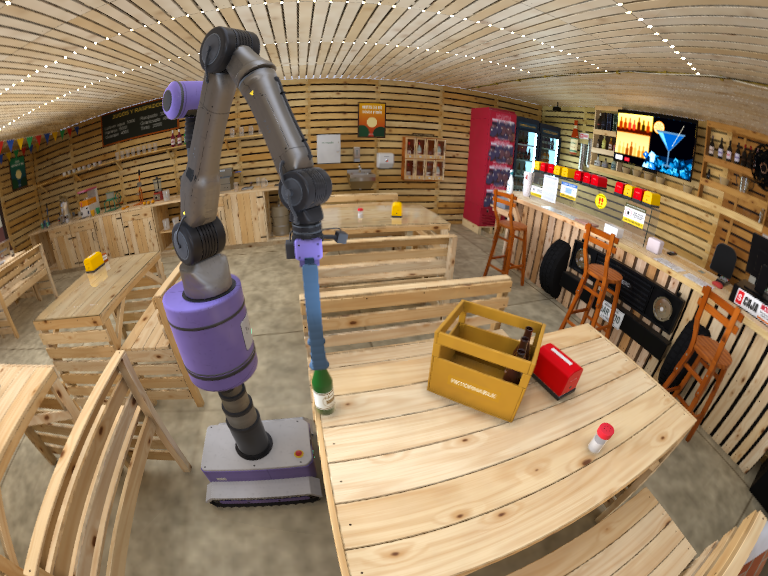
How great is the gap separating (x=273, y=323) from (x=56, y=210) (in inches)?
216.88

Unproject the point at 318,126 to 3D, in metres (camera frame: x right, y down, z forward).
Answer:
(-1.025, -2.526, 4.472)

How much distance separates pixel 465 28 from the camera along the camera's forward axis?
1.90 meters

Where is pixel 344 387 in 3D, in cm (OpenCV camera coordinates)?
(-13.0, 32.7, 100.8)

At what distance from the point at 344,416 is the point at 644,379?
3.925 ft

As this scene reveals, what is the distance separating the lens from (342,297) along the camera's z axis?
1.48 metres

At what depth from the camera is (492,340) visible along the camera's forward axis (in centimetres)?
105.1

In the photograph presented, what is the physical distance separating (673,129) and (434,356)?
437.6 centimetres

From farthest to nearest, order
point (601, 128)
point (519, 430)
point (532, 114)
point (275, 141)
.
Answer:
point (532, 114) > point (601, 128) > point (519, 430) > point (275, 141)

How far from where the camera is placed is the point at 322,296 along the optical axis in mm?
1455

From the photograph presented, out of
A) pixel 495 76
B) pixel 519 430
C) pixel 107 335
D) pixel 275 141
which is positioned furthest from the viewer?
pixel 495 76

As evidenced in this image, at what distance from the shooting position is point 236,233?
4.32 metres

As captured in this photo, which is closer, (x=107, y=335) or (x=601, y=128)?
(x=107, y=335)

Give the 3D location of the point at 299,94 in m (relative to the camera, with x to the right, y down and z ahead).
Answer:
(-1.301, -2.978, 4.160)

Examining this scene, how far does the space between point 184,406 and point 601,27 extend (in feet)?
12.46

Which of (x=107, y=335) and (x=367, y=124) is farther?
(x=367, y=124)

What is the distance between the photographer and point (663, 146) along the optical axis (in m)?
2.67

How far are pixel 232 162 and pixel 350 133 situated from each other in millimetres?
1944

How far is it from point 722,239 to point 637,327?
2.25 m

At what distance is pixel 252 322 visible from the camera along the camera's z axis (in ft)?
8.99

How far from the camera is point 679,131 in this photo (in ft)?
7.76

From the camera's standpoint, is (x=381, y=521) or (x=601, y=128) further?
(x=601, y=128)

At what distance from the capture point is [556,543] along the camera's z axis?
1.03 metres
